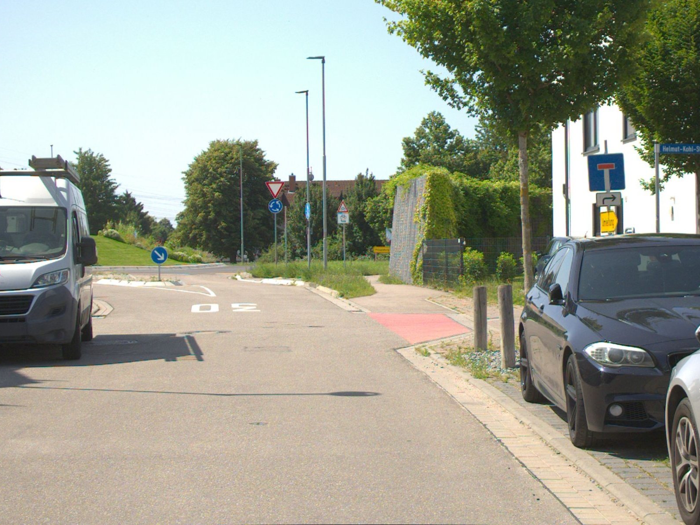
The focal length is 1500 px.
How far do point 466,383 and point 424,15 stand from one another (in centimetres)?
439

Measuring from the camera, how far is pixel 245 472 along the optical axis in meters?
9.67

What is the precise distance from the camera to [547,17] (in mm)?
16187

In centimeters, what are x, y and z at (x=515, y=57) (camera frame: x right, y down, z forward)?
(182, -225, 1650)

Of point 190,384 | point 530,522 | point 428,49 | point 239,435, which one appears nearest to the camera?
point 530,522

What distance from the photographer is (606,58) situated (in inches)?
676

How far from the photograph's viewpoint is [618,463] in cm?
974

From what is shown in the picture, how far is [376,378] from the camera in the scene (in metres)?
16.2

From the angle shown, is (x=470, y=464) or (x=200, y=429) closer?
(x=470, y=464)

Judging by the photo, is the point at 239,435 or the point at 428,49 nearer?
the point at 239,435

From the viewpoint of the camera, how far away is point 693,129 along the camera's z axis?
24250mm

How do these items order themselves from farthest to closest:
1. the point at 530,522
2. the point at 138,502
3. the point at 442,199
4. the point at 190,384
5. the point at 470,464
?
the point at 442,199
the point at 190,384
the point at 470,464
the point at 138,502
the point at 530,522

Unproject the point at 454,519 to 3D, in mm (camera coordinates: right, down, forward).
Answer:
(563, 1375, 8058)

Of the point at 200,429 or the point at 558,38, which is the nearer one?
the point at 200,429

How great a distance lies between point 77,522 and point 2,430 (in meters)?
3.96

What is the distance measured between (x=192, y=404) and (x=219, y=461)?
356cm

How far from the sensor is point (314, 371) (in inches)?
679

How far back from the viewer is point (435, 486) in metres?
9.20

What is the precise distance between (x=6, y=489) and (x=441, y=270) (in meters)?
38.7

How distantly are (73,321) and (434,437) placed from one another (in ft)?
27.1

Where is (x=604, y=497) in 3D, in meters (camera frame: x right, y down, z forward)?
(1.50, 1.37, 8.80)

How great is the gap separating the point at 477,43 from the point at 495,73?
1.35 ft

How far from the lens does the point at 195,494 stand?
8.94m
